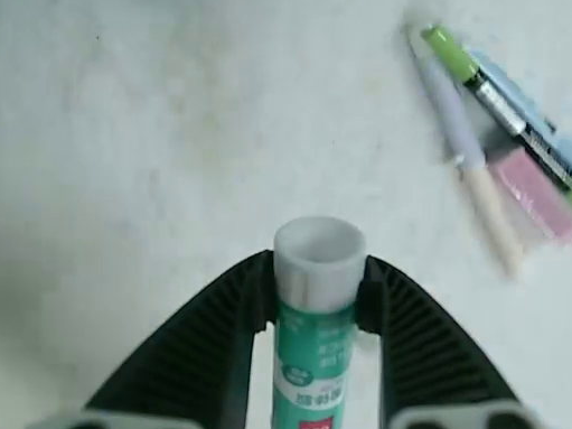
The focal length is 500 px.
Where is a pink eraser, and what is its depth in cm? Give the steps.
Pixel: (515, 169)
Endpoints: (524, 210), (553, 186)
Size in pixels = √((553 − 524)² + (210 − 186)²) = 38 px
Physical size ≈ 1.8 cm
Depth = focal length × physical size / size in pixels = 500 × 1.8 / 38 = 23.7 cm
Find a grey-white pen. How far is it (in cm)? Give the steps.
Pixel: (443, 95)
Endpoints: (414, 26), (518, 270)
Size in pixels = √((518 − 414)² + (270 − 26)²) = 265 px
Physical size ≈ 13.1 cm
Depth = focal length × physical size / size in pixels = 500 × 13.1 / 265 = 24.7 cm
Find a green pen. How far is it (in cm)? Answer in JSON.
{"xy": [463, 67], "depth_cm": 21.9}
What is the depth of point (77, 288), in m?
0.252
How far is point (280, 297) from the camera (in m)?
0.125
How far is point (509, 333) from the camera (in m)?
0.269
